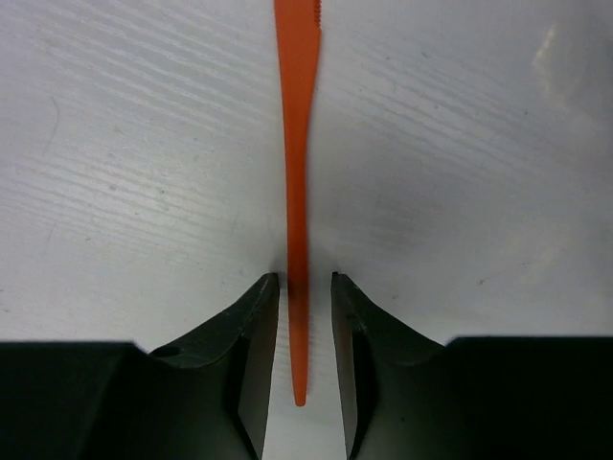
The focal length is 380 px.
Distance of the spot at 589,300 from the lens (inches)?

About 6.2 in from the camera.

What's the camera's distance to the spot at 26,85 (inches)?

Looks like 4.7 in.

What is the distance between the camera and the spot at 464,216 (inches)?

I'd say 5.5 in.

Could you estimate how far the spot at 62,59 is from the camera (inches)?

Depth: 4.6 in.

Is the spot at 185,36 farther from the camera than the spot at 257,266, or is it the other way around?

The spot at 257,266 sits farther back.

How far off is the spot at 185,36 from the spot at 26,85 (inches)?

Around 2.1 in.

